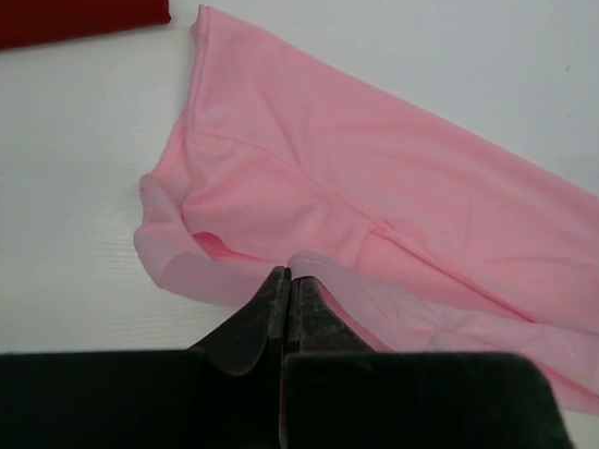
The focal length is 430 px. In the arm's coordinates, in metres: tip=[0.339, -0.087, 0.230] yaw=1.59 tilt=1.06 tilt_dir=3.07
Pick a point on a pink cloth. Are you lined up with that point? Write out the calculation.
Pink cloth: at (445, 244)
Spot straight below the gripper: (263, 288)
Offset right in the picture: about 0.163 m
Offset up in the picture: about 0.039 m
Picture right, in the arm's axes = (cos(yaw), sin(yaw)) = (cos(1.59), sin(1.59)) = (-0.019, 1.000)
Picture up, in the arm's axes = (-sin(yaw), cos(yaw)) = (-1.000, -0.019)
Move = offset right * picture right + offset up * picture up = 0.163 * (-0.019, 1.000) + 0.039 * (-1.000, -0.019) = (-0.042, 0.162) m
Goal = tip + move = (0.339, -0.087) + (-0.042, 0.162) = (0.297, 0.075) m
Distance to move = sqrt((-0.042)^2 + 0.162^2) = 0.167 m
Lined up (within 0.02 m)? 0.167 >= 0.02, so no
